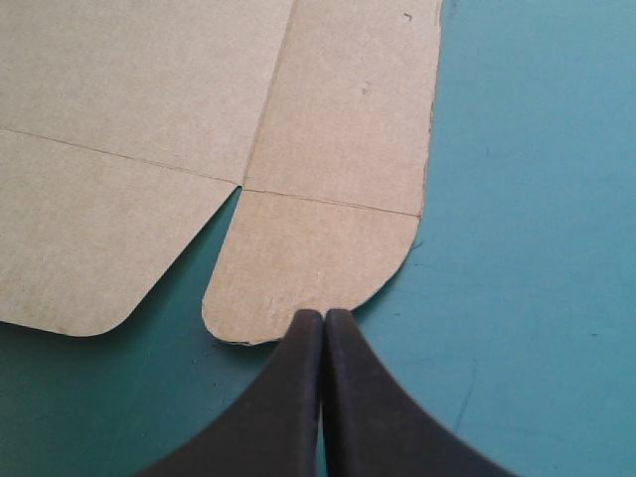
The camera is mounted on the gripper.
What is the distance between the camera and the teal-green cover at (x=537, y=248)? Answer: 25 centimeters
